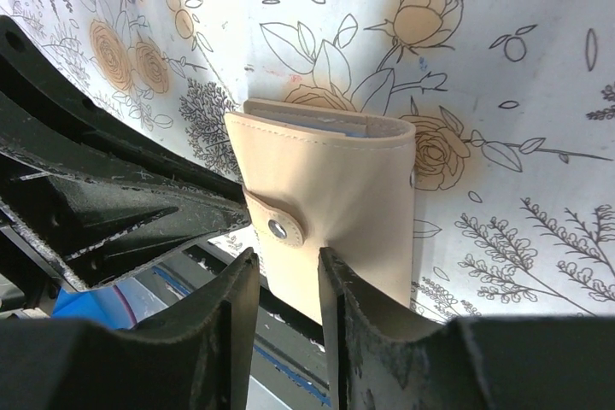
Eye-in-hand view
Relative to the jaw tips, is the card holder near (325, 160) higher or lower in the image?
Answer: higher
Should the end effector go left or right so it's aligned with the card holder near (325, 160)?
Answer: right
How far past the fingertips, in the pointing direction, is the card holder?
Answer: about 0.008 m
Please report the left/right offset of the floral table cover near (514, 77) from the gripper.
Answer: right by 0.056 m
